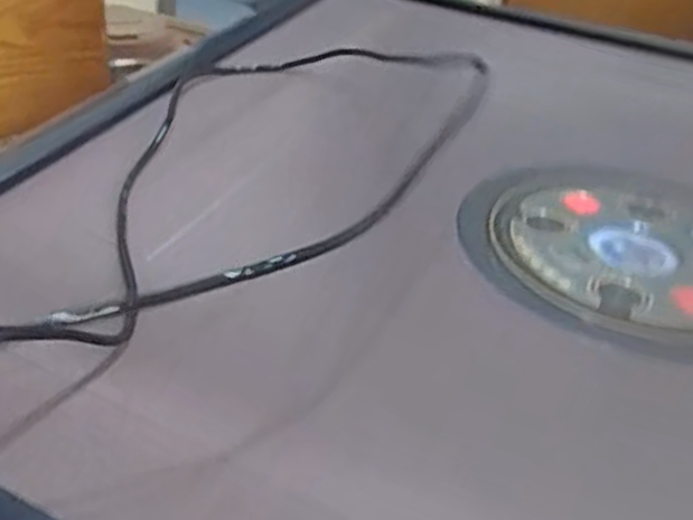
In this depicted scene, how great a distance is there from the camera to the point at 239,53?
0.812m

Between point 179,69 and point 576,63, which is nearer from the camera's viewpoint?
point 179,69

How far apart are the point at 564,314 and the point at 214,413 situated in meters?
0.237

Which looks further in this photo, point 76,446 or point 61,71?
point 61,71

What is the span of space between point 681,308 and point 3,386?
0.413 metres

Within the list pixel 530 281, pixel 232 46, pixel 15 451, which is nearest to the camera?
pixel 15 451

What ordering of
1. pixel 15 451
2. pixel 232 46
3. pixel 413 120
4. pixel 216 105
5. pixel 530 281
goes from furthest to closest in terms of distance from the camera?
pixel 232 46 → pixel 216 105 → pixel 413 120 → pixel 530 281 → pixel 15 451

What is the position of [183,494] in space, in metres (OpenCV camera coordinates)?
(-0.078, 0.112, 0.392)

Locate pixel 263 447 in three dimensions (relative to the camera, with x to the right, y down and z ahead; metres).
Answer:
(-0.042, 0.094, 0.417)

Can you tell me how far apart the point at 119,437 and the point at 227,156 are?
0.316 m

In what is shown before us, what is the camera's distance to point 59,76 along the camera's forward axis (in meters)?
0.979

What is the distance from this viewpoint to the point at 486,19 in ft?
3.200

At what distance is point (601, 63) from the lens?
93.5 centimetres

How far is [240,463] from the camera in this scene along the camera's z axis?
0.405 metres

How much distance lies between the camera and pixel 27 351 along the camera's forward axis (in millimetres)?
437

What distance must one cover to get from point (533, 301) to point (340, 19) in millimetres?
552

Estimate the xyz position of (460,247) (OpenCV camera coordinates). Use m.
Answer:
(0.074, -0.008, 0.589)

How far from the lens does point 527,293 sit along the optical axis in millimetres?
563

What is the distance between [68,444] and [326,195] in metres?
0.290

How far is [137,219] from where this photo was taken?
0.565 meters

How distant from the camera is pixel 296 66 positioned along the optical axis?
79.9cm

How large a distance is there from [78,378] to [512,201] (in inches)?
13.76

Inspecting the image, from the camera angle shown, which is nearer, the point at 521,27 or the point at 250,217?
the point at 250,217
